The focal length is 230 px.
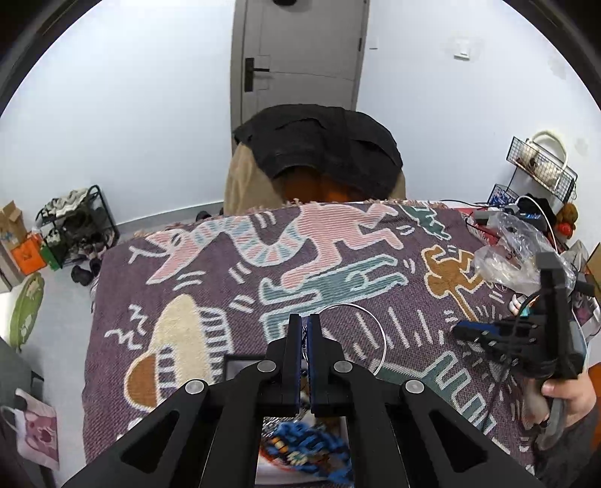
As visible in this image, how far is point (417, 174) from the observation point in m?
1.101

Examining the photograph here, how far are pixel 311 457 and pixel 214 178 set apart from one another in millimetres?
1686

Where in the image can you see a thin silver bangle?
(378, 327)

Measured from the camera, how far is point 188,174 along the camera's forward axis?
1399mm

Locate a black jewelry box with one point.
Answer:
[240, 366]

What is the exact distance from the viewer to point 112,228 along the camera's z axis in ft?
4.373

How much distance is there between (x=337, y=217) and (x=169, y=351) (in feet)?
1.109

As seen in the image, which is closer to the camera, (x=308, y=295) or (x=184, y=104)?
(x=308, y=295)

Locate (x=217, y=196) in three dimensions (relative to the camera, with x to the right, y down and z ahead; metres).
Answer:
(-0.642, -0.485, 1.617)

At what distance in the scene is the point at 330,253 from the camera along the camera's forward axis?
363mm

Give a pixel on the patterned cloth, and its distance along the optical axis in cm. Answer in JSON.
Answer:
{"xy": [233, 278], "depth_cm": 31.2}

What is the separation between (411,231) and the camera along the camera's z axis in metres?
0.423

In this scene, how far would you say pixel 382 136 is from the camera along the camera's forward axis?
0.598 meters

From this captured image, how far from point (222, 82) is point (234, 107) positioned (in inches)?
8.06

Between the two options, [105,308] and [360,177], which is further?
[360,177]

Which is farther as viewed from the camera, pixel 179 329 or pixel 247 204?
pixel 247 204

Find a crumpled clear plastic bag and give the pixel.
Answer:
[515, 255]

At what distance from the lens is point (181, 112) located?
3.533 feet

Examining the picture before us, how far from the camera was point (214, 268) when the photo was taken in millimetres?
321

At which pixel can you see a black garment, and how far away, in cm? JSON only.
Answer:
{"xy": [319, 146], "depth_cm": 55.0}

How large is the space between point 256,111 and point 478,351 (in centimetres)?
159.5

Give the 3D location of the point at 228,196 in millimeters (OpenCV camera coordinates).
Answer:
(-213, -184, 622)
